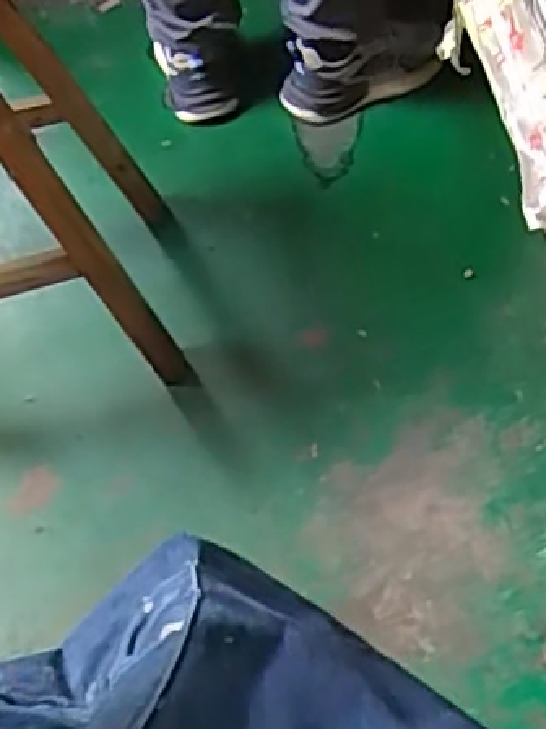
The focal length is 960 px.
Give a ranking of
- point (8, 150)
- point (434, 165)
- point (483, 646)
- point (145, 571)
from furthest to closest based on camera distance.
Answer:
1. point (434, 165)
2. point (483, 646)
3. point (8, 150)
4. point (145, 571)

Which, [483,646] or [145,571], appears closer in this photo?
[145,571]

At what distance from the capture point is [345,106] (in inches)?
56.94

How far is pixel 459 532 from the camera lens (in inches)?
41.51

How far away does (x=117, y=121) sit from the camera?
1.481 m

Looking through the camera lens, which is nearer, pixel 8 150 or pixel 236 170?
pixel 8 150

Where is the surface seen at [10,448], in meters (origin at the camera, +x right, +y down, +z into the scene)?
(-0.302, 0.093, 1.170)

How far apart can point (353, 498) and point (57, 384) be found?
484 mm

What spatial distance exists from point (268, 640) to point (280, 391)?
2.359 feet

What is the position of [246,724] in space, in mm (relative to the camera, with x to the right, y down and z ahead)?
(-10, 158, 450)

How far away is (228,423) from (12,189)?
1.629 feet

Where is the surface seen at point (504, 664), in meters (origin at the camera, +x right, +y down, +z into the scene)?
(0.234, 0.298, 0.985)

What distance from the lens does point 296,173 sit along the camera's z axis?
4.561ft

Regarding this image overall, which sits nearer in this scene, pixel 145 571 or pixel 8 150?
pixel 145 571

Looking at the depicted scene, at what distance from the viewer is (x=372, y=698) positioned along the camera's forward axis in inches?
19.11

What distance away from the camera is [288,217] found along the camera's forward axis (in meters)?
1.357

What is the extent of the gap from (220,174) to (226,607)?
1050mm

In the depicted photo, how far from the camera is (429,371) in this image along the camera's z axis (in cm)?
118.7

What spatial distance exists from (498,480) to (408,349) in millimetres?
215

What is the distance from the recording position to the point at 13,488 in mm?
1143

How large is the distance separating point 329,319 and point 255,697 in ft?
2.720

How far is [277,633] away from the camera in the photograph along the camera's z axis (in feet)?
1.640

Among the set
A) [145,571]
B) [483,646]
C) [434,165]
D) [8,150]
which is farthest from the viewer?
[434,165]
